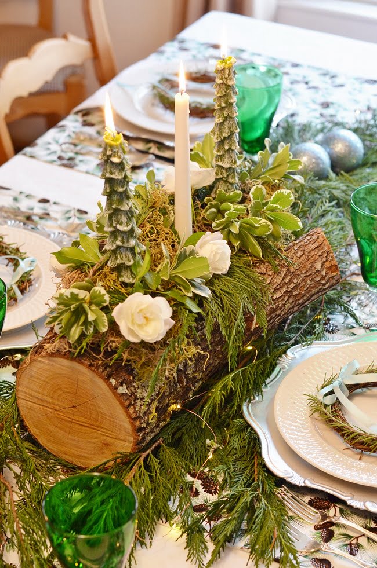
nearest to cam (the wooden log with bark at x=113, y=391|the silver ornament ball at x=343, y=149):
the wooden log with bark
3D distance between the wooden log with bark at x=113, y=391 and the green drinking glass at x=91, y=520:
0.136 m
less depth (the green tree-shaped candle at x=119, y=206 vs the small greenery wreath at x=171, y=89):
the green tree-shaped candle
